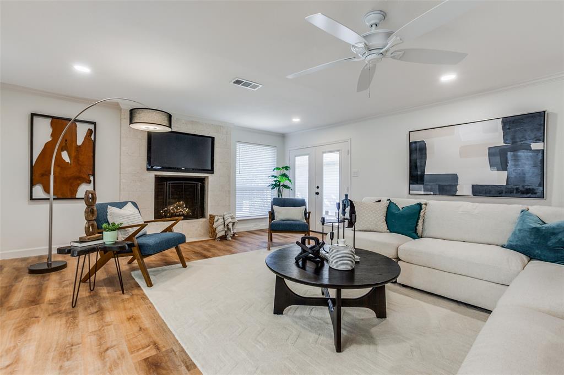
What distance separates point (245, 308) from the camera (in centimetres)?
218

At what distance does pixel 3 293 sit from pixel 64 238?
5.26 ft

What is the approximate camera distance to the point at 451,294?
2.33 meters

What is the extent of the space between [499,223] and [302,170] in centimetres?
397

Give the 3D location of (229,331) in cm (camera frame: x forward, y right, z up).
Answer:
(185, -39, -106)

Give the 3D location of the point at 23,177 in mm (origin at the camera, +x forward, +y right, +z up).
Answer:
(3572, -3685, 137)

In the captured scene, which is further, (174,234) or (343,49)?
(174,234)

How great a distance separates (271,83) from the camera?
10.8 ft

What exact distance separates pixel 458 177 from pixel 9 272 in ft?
19.4

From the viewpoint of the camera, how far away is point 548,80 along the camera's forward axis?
9.66 ft

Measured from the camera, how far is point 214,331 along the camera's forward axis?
72.9 inches

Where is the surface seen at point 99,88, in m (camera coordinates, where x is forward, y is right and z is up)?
(3.46, -2.52, 1.37)

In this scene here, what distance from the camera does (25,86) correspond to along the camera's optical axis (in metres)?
3.44

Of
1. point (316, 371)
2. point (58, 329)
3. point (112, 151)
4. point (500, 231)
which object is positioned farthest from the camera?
point (112, 151)

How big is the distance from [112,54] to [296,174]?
4381 millimetres

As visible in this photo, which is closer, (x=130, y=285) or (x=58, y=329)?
(x=58, y=329)

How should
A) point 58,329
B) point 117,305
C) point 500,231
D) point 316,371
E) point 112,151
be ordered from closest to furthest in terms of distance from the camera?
point 316,371, point 58,329, point 117,305, point 500,231, point 112,151

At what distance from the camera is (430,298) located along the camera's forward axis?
242 centimetres

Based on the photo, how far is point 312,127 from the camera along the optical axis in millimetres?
5770

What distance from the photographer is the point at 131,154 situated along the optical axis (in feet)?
14.2

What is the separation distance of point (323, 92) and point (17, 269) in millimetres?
4513

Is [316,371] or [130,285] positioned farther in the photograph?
[130,285]

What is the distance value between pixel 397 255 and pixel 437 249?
1.28ft
